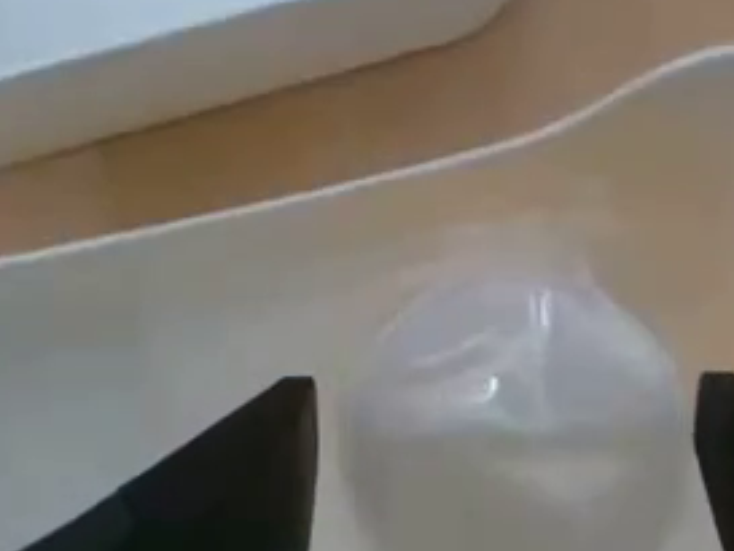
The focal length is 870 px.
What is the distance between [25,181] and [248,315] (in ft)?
0.176

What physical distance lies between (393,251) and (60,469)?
8.0 centimetres

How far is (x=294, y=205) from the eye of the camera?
7.18 inches

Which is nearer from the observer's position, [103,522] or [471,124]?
[103,522]

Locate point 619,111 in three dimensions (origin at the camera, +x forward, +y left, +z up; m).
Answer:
(0.184, -0.055, 0.035)

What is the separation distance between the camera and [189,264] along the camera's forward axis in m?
0.182

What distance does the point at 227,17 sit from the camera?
128 millimetres

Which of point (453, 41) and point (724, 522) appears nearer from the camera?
point (724, 522)

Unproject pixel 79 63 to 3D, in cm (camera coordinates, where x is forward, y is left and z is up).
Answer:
(12.8, 4.1, 3.0)

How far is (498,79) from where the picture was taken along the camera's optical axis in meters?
0.185

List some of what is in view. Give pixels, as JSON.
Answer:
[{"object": "white-capped orange bottle", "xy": [512, 442]}]

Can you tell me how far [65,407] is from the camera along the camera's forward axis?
18.1cm

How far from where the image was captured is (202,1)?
0.186m

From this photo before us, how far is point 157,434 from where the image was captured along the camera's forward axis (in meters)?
0.181

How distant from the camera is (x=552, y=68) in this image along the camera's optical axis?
7.27 inches

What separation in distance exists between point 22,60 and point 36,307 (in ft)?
0.167
